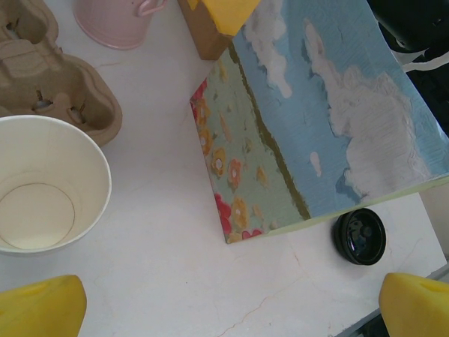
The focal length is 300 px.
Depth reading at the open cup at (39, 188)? about 26.8 centimeters
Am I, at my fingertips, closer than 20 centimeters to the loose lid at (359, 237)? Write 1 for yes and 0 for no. 0
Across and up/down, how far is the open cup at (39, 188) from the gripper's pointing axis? left 17.4 centimeters, then down 5.1 centimeters
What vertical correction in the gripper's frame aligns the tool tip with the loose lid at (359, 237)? down 22.3 centimeters
